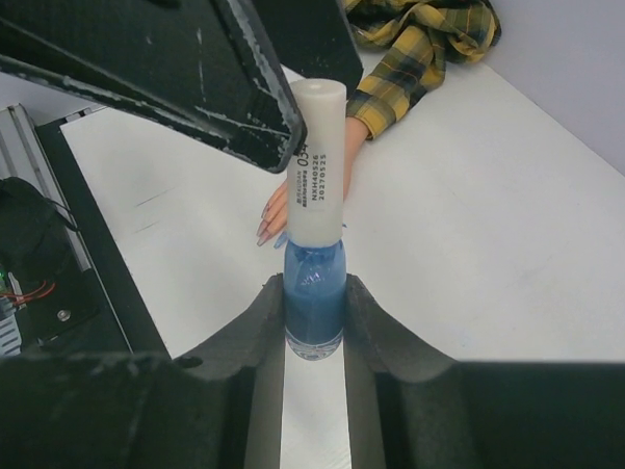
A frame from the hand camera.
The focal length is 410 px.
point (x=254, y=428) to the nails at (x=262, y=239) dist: 19 inches
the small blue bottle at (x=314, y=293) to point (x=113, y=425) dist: 4 inches
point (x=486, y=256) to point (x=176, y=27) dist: 21 inches
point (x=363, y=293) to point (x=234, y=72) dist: 3 inches
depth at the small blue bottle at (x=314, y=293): 5 inches
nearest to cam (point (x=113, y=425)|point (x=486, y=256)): point (x=113, y=425)
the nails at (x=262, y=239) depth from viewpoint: 22 inches
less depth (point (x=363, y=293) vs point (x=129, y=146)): point (x=363, y=293)
